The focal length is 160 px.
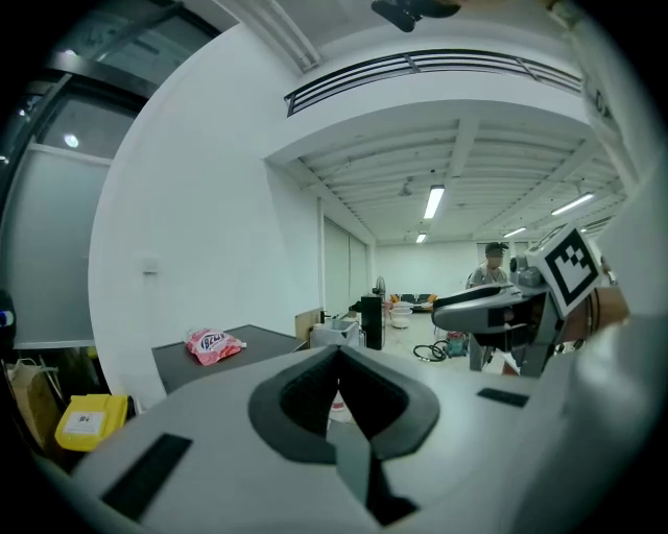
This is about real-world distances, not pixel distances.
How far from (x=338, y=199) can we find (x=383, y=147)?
1.40 meters

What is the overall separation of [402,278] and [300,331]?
4715mm

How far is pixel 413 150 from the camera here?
1.49 meters

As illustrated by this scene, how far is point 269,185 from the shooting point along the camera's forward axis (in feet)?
4.82

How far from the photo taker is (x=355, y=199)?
290.7cm

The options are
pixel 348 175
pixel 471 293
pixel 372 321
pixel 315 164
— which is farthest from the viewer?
pixel 372 321

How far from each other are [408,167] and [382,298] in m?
2.21

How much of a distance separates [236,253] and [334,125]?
52.44 inches

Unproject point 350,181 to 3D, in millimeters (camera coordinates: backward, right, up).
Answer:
(-2301, 277, 1378)

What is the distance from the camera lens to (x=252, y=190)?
4.180 ft

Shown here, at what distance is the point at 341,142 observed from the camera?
4.900 feet

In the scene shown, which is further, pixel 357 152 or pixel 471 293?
pixel 357 152

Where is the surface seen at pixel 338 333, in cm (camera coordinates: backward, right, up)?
(-178.5, 7.1, -77.3)

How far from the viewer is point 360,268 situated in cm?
490.2

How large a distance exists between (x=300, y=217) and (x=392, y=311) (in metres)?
4.04

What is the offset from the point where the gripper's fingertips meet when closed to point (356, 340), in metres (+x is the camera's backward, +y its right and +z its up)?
(-1.951, 0.322, -0.954)

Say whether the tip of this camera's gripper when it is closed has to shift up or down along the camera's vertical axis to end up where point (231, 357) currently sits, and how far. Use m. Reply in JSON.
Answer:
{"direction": "down", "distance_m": 0.306}

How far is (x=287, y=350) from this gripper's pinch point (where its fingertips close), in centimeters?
62.5

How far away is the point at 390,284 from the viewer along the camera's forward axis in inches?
219.86

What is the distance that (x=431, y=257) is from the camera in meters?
5.23

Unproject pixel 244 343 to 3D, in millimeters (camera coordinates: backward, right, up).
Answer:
(-619, -399, -343)

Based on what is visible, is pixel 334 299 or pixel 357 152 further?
pixel 334 299

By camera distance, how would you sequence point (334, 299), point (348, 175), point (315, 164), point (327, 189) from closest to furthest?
point (315, 164) → point (348, 175) → point (327, 189) → point (334, 299)

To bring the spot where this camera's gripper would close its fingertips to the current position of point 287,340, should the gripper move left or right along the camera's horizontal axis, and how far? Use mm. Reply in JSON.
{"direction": "left", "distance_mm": 234}

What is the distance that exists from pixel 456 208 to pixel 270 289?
153.99 inches

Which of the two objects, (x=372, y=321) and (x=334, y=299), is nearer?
(x=372, y=321)

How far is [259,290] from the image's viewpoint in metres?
1.35
